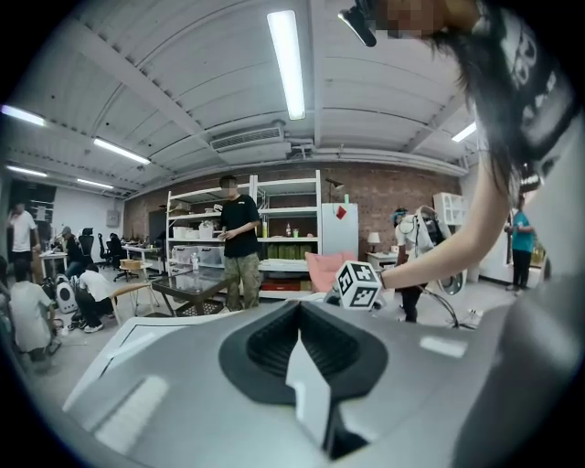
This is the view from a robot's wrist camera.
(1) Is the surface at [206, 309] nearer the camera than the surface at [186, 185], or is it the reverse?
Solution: The surface at [206, 309].
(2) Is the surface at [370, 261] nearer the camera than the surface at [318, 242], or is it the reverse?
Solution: The surface at [318, 242].
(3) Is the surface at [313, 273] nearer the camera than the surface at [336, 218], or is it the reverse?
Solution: The surface at [313, 273].
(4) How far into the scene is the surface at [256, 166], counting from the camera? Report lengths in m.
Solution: 2.83 m.
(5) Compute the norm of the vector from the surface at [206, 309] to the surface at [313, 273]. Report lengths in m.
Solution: 1.27 m.
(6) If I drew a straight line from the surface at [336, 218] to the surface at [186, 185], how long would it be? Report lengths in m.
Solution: 3.96 m.
